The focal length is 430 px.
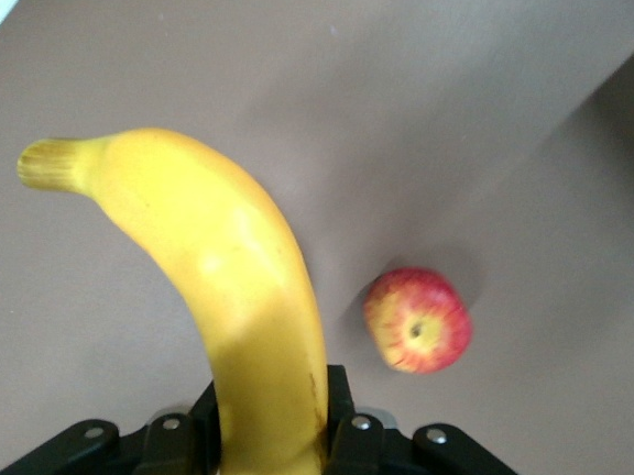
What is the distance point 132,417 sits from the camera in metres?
0.367

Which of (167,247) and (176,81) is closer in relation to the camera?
(167,247)

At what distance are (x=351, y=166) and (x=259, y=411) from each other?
23.7 cm

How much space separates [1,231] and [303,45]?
288mm

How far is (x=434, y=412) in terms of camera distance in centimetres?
35.7

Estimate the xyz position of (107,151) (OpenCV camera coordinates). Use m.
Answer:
(-0.056, -0.023, 0.113)

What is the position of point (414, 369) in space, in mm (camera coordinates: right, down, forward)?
(65, 89, 286)

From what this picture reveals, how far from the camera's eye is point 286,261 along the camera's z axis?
0.374ft

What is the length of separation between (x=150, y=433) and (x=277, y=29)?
289 millimetres

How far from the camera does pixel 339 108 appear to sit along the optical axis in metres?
0.319

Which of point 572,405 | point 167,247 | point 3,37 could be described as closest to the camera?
point 167,247

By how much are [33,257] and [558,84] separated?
43.2 cm

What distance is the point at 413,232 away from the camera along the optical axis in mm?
333

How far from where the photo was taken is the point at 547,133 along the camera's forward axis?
317mm

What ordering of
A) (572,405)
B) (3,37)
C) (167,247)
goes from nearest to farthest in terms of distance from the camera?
(167,247) → (3,37) → (572,405)

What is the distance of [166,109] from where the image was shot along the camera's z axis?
324 mm

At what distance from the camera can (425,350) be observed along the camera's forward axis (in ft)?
0.919

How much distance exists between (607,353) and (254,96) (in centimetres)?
34.3

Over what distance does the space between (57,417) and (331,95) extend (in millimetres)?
364

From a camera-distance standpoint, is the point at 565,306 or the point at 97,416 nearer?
the point at 565,306

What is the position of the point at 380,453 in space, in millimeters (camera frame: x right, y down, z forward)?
(15, 52, 103)

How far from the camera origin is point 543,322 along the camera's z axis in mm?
340
